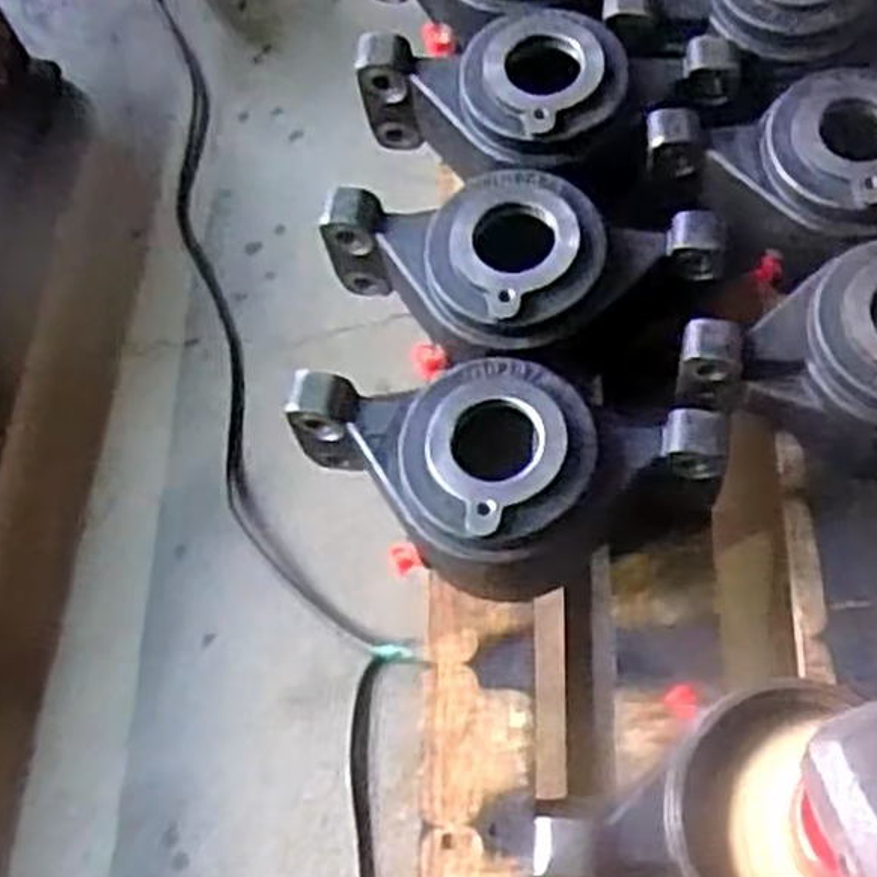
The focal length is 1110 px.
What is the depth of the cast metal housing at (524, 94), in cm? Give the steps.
Edge pixels: (357, 84), (738, 89)
True span ≈ 23.5 cm
Span in pixels = √((738 - 357)² + (89 - 84)²) = 381 px
Distance from the camera = focal length × true span / span in pixels = 1110 × 23.5 / 381 = 68.5 cm
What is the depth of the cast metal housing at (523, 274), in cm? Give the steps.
Edge pixels: (336, 277), (726, 236)
True span ≈ 22.4 cm
Span in pixels = √((726 - 336)² + (277 - 236)²) = 392 px
Distance from the camera = focal length × true span / span in pixels = 1110 × 22.4 / 392 = 63.4 cm
